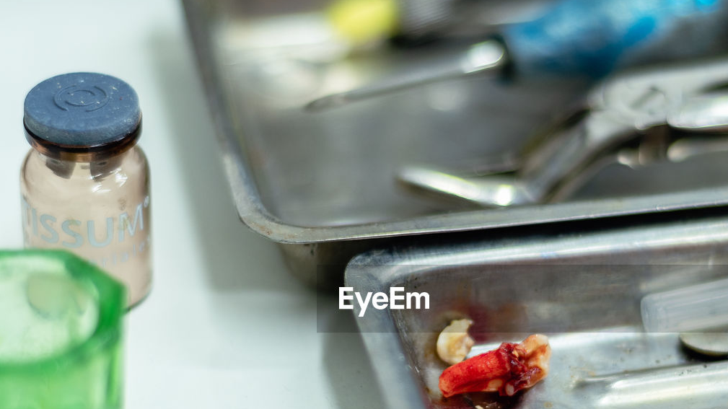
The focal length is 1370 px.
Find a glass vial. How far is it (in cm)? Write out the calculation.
Position in the image: (88, 175)
Edge pixels: (66, 73), (128, 305)
Span in pixels = √((128 - 66)² + (305 - 73)²) = 240 px
Physical span ≈ 4.1 cm
Distance = focal length × physical span / span in pixels = 1370 × 4.1 / 240 = 23.4 cm
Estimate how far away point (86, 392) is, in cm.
20.5
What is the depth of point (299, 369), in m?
0.25
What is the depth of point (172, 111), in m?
0.31
